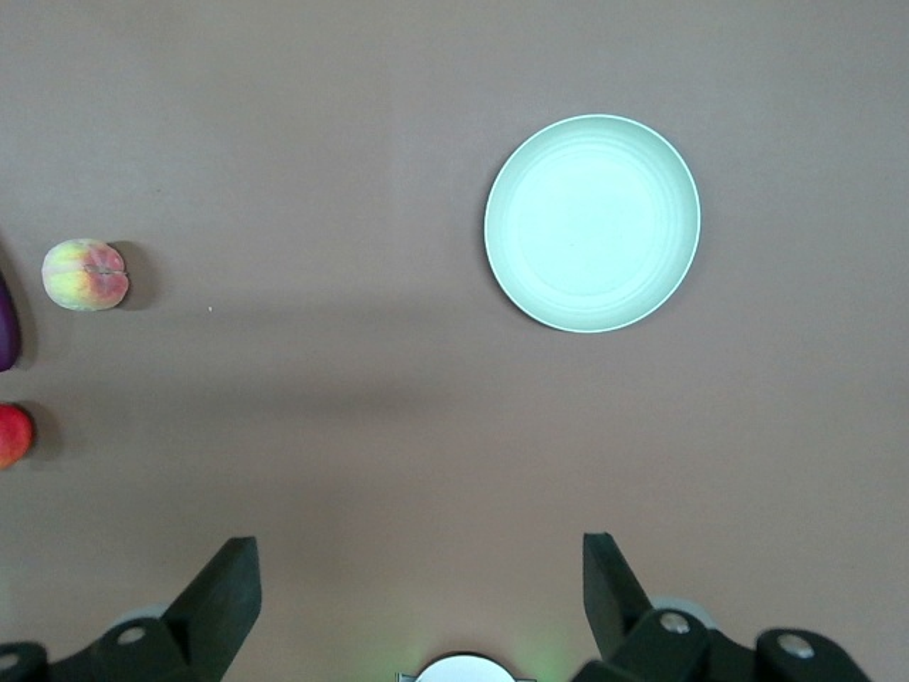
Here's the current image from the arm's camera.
False or true: the peach-like fruit at <83, 270> is not larger than the plate at <594, 206> in real life? Format: JSON
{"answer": "true"}
If objects were handed over in order from the top of the image to the bottom, which of the red fruit at <17, 434> or the peach-like fruit at <83, 270> would be handed over last? Format: JSON
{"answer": "the red fruit"}
Cropping away the upper part of the picture bit by bit, which of the peach-like fruit at <83, 270> or the red fruit at <17, 434> is the last to remain? Format: JSON
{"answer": "the red fruit"}
On a crowded shelf, which would be harder to squeeze into a gap, the peach-like fruit at <83, 270> or the plate at <594, 206>? Format: JSON
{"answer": "the plate"}
